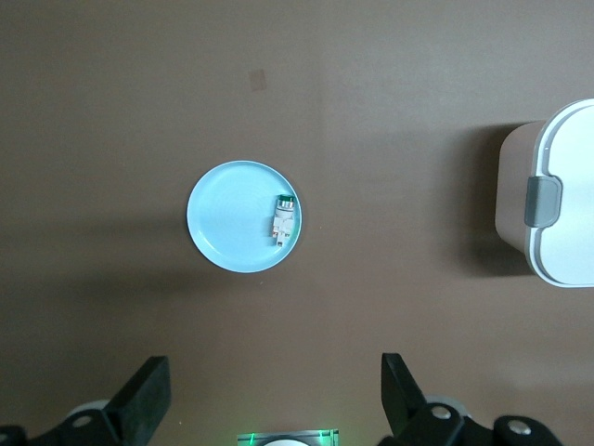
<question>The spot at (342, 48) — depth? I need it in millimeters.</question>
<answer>545 millimeters</answer>
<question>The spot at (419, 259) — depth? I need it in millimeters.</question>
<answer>620 millimeters</answer>
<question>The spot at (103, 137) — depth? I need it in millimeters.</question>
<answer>569 millimeters</answer>
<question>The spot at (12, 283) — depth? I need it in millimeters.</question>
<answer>619 millimeters</answer>
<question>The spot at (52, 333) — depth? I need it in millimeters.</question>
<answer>641 millimeters</answer>
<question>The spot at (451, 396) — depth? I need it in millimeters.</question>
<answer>681 millimeters</answer>
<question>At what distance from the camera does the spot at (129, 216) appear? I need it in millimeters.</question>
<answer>597 millimeters</answer>
